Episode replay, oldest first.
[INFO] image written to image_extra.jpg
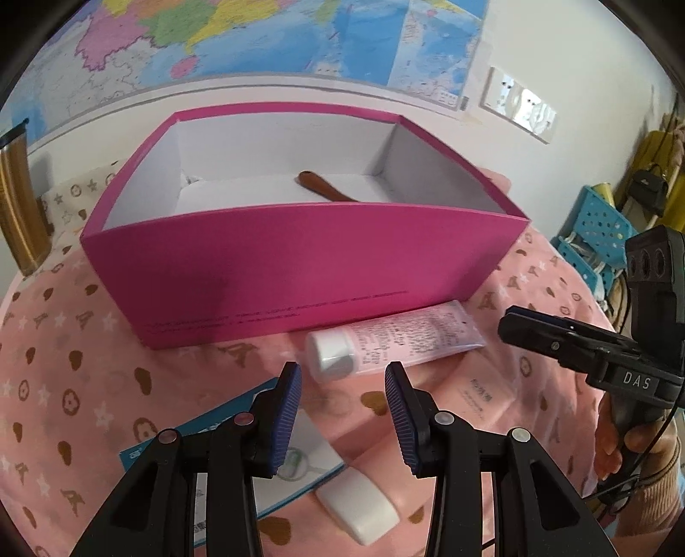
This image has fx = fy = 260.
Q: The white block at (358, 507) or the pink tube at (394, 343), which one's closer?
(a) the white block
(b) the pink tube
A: a
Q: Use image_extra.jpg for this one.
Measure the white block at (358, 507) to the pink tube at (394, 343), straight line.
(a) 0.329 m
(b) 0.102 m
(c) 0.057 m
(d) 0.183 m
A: b
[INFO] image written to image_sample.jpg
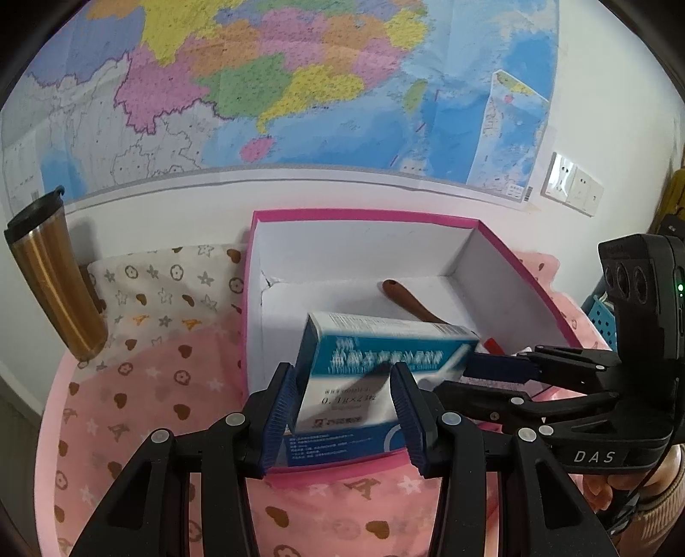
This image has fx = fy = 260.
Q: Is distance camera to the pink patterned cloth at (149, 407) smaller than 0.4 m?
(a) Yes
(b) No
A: a
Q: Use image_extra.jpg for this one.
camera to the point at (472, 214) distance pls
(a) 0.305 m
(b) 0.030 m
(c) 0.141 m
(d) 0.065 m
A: c
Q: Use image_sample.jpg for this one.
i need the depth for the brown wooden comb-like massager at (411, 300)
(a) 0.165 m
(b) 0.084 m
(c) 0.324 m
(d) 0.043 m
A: c
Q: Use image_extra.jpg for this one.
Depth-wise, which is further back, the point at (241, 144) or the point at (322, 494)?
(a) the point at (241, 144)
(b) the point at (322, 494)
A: a
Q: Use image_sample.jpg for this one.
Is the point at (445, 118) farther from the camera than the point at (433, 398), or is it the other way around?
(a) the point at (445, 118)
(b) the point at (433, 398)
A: a
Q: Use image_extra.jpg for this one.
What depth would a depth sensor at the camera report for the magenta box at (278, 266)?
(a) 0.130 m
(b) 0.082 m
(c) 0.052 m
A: a
